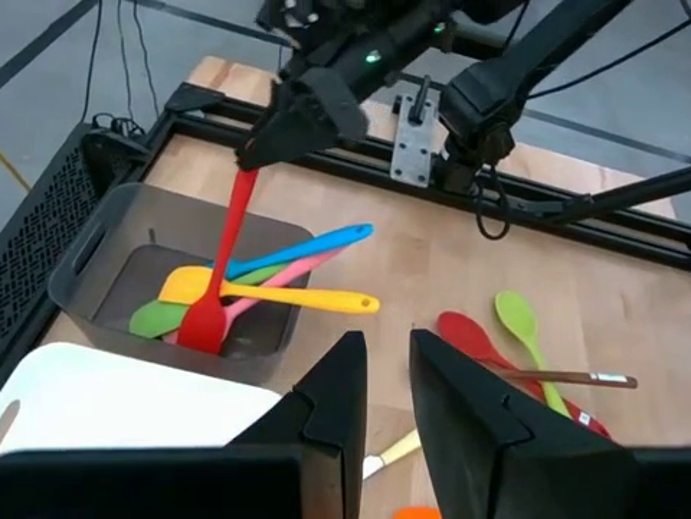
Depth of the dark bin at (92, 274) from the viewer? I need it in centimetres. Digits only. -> 41.9
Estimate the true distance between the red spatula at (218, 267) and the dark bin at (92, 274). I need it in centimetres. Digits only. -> 12.7
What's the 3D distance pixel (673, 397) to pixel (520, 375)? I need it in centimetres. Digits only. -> 18.6
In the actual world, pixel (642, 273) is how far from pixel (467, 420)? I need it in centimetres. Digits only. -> 65.2
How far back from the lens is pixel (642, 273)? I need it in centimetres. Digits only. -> 60.6
